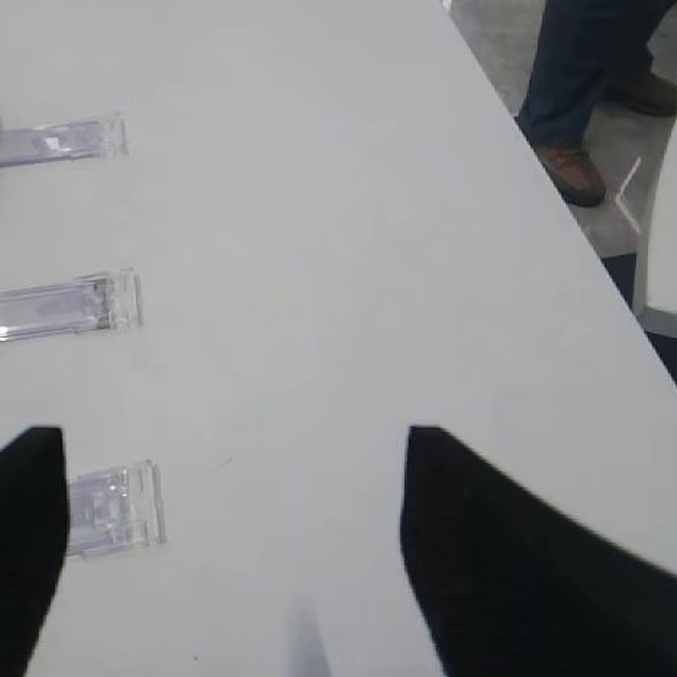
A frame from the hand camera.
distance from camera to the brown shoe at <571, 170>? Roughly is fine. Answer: around 161 centimeters
